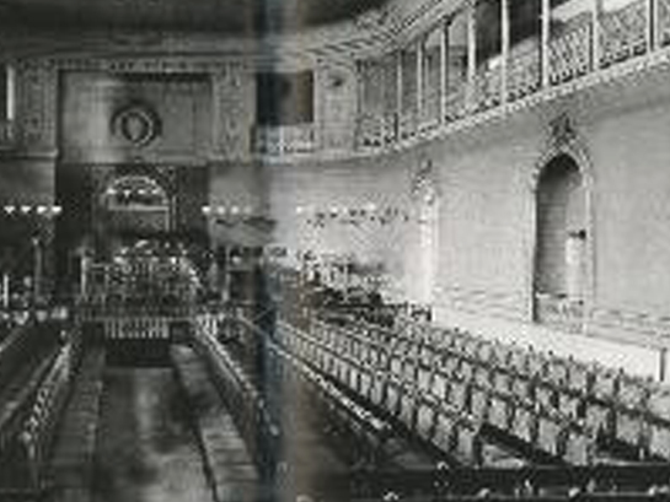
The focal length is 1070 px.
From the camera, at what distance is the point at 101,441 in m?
11.7

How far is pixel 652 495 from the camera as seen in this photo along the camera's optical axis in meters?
5.98

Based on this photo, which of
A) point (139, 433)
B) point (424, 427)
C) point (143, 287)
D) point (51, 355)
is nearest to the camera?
point (424, 427)

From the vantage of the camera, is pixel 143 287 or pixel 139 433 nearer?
pixel 139 433

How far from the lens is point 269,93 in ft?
88.6

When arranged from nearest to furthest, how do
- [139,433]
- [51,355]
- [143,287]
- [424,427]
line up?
[424,427] → [139,433] → [51,355] → [143,287]

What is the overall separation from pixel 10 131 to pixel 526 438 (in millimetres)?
19728

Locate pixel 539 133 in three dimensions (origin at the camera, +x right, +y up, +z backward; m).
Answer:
(2.97, 1.73, -15.77)

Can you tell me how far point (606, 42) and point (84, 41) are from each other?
50.6 feet

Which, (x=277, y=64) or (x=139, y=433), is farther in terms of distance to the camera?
(x=277, y=64)

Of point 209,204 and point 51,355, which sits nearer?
point 51,355

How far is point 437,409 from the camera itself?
8443 mm

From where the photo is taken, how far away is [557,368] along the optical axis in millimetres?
12807

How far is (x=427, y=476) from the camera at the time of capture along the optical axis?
6.34 m

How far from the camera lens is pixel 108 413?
13.6m

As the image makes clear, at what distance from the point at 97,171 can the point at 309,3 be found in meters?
7.30

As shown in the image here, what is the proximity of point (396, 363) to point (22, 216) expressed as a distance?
50.1 feet

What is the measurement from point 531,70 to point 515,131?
981 millimetres

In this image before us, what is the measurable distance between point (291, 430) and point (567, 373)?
477cm

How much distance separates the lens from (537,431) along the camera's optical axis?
28.9 ft

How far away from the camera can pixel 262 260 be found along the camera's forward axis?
85.4ft

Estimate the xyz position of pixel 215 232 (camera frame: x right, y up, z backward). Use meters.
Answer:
(-3.02, 0.47, -26.94)

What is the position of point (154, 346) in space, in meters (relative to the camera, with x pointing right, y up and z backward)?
(-3.24, -1.72, -19.12)
